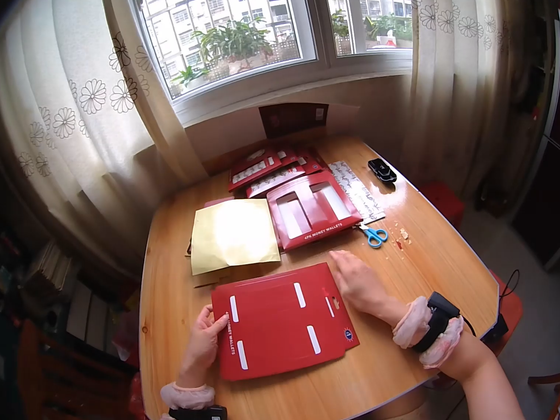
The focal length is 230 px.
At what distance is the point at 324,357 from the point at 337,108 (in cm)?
77.5

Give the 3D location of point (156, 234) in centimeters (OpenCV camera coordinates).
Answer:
(-42.6, 8.2, 69.3)

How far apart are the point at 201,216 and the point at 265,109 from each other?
42.4 cm

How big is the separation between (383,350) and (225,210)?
512 millimetres

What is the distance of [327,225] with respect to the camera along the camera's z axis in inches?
20.19

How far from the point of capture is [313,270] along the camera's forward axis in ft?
1.530

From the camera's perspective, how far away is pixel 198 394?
27.0 centimetres

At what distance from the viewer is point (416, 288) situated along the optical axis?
0.380 metres

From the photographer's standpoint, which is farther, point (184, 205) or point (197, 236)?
point (184, 205)

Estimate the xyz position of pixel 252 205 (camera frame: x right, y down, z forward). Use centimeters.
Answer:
(-7.7, -1.2, 64.1)

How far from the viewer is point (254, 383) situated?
325mm

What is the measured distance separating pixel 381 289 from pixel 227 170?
27.54 inches

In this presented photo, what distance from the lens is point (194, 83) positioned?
3.313 feet

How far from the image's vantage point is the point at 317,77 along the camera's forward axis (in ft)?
2.526

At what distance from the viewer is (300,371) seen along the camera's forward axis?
32.7cm

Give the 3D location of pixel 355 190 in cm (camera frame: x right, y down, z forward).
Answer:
(21.2, -5.5, 61.5)

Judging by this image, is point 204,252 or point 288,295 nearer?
point 288,295

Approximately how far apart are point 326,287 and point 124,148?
77.2 cm

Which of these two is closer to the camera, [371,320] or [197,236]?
[371,320]

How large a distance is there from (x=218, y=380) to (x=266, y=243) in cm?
33.3

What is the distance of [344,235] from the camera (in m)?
0.523

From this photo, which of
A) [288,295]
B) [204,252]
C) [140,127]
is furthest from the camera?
[140,127]

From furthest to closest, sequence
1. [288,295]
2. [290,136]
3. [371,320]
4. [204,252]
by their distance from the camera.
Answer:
[290,136] → [204,252] → [288,295] → [371,320]
